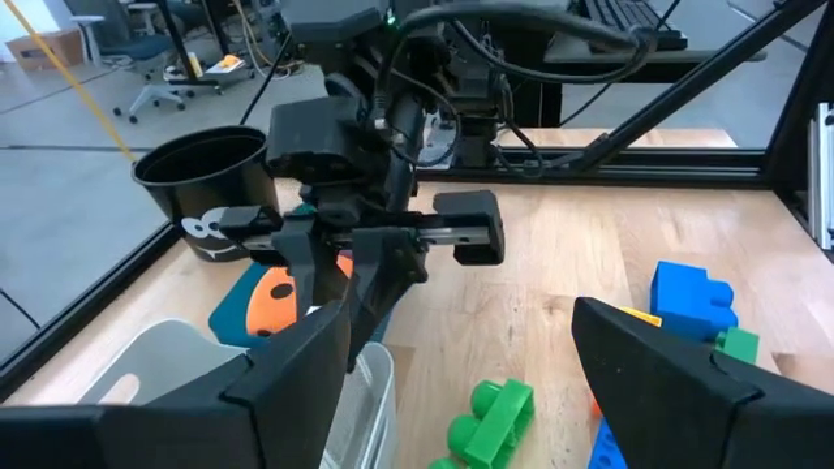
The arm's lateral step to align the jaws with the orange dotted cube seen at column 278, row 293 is 11.8 centimeters left.
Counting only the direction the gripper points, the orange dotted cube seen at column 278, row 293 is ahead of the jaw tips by 19.0 centimeters.
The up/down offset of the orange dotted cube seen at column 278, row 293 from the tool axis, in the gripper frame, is 9.2 centimeters down.
